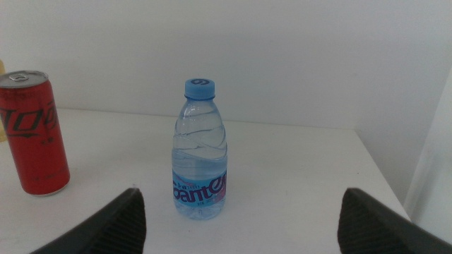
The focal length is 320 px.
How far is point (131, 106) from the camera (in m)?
0.669
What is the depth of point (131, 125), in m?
0.609
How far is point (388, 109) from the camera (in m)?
0.611
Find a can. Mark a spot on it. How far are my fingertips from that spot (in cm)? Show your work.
Where the fingertips would meet: pixel (243, 211), depth: about 11.9 cm
Can: pixel (32, 134), depth: about 36.8 cm
Forward = object depth - fingertip depth = 36.8 - 11.9 = 24.9 cm
Right of the fingertips: about -22.8 cm
Down from the fingertips: about -2.2 cm
Distance = sqrt(forward^2 + right^2 + down^2) = sqrt(24.9^2 + (-22.8)^2 + (-2.2)^2) = 33.8 cm
